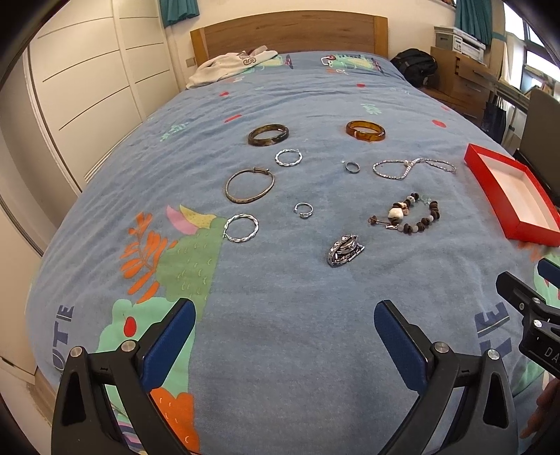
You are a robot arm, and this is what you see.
I need to know which of the silver pendant at (347, 248) and the blue patterned bedspread at (284, 365) is farther from the camera.
Answer: the silver pendant
How long would a straight line from the blue patterned bedspread at (284, 365) to the silver pendant at (347, 248) be?
Answer: about 12.4 cm
Can I get the width of the silver pendant at (347, 248)?
Answer: about 2.4 cm
